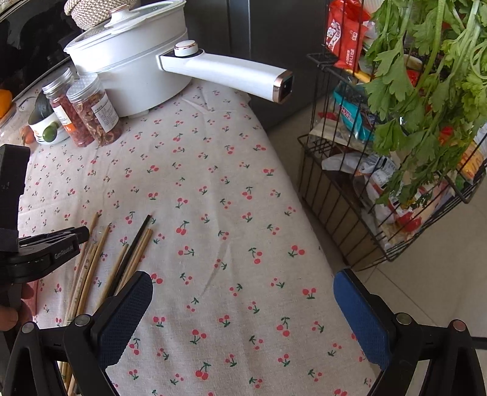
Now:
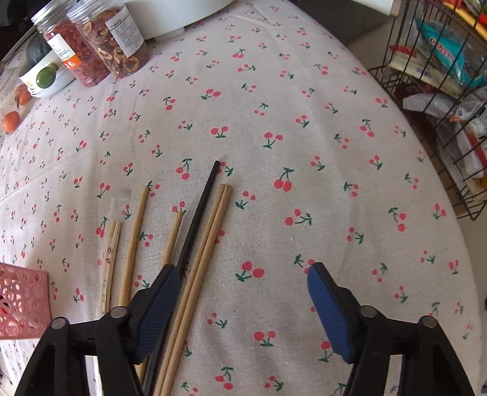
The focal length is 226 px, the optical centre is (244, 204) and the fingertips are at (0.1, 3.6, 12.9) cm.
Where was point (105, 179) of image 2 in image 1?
[84, 218]
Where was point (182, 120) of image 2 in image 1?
[134, 186]
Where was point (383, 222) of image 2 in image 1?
[243, 257]
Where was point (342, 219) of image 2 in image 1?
[213, 253]
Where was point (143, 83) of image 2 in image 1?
[115, 154]
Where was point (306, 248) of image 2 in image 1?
[188, 269]
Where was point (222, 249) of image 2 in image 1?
[142, 265]
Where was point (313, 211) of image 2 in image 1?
[196, 247]
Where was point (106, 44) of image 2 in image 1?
[92, 121]
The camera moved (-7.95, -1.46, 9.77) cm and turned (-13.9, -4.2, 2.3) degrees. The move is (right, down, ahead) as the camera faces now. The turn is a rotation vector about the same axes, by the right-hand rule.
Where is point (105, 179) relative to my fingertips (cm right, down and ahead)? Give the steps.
Match in image 1: (84, 218)
Lens distortion: too large to triangulate
Depth by eye ≈ 17.4 cm
Right of the camera ≈ -12.6 cm
Down from the camera ≈ -2.3 cm
From the fingertips = (right, down, depth) − fingertips = (-12.6, -2.3, 17.4) − (0.1, 3.6, 12.9) = (-12.7, -5.9, 4.5) cm
Would the fingertips close on that exact spot? no
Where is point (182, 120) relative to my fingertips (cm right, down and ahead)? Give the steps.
Match in image 1: (134, 186)
Lens distortion: too large to triangulate
Depth by eye ≈ 18.1 cm
Right of the camera ≈ -5.4 cm
Down from the camera ≈ -7.3 cm
From the fingertips = (right, down, depth) − fingertips = (-5.4, -7.3, 18.1) − (0.1, 3.6, 12.9) = (-5.5, -10.9, 5.2) cm
Would the fingertips close on that exact spot? no
